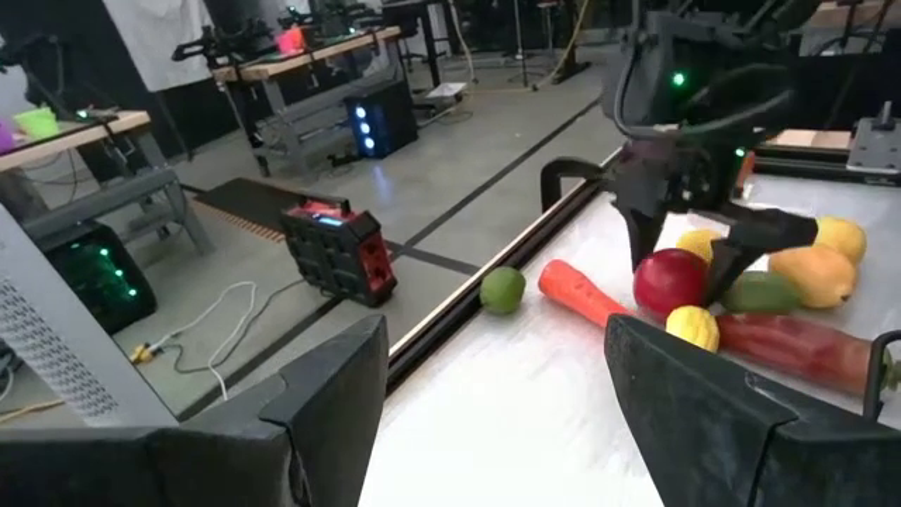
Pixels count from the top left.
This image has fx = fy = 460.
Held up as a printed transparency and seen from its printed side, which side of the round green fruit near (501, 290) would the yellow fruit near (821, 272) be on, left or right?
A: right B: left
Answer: A
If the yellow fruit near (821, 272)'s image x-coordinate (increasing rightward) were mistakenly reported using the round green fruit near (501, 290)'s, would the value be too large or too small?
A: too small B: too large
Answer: A
